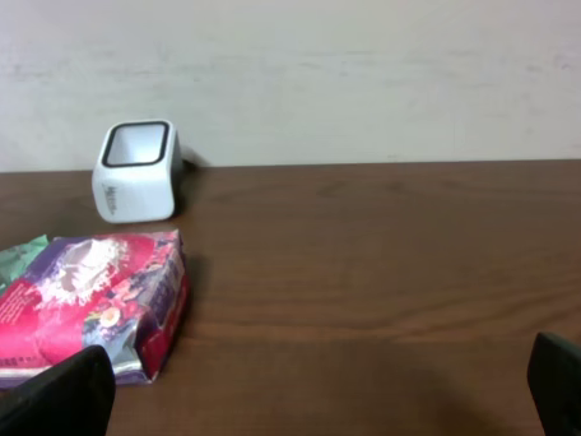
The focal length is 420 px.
From the wrist camera, does the white barcode scanner show up left or right of the gripper?
Answer:
Left, judging by the image.
With 0.2 m more along my pointing direction, would I still be short of the white barcode scanner?
Answer:
yes
